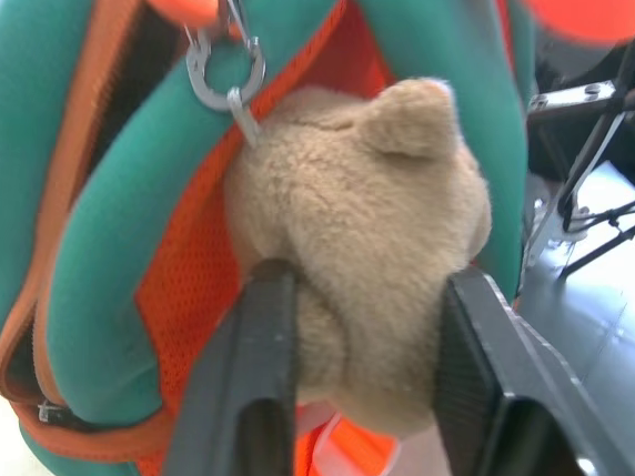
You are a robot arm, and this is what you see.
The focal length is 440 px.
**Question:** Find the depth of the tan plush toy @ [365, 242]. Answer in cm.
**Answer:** 7.7 cm

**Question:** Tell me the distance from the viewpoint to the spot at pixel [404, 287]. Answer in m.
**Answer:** 0.076 m

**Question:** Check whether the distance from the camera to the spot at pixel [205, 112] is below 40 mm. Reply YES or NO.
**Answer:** NO

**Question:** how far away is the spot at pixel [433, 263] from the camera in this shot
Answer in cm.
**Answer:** 7.8 cm

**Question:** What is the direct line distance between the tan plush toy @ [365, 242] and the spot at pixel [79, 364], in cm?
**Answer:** 6.7 cm

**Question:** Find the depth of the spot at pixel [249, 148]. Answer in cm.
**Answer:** 8.2 cm

